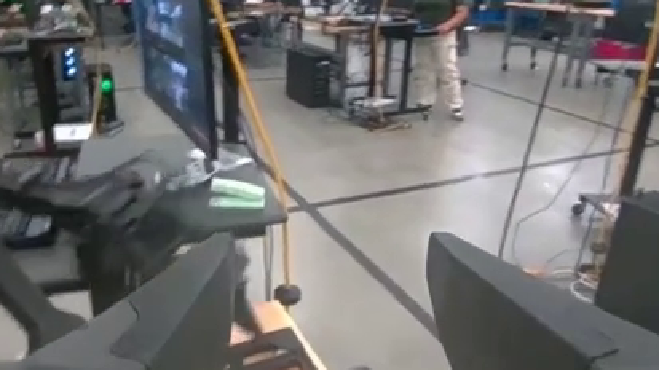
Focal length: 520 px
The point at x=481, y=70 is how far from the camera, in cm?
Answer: 707
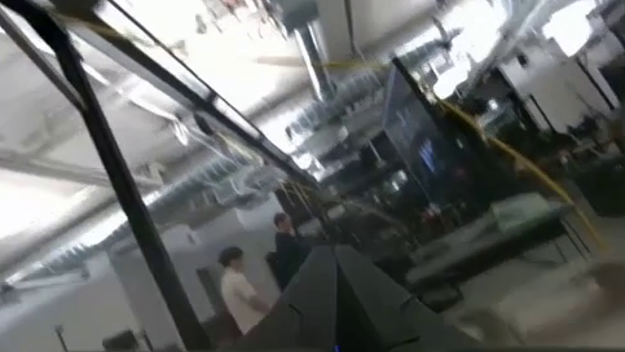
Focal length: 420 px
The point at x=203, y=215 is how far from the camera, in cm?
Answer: 550
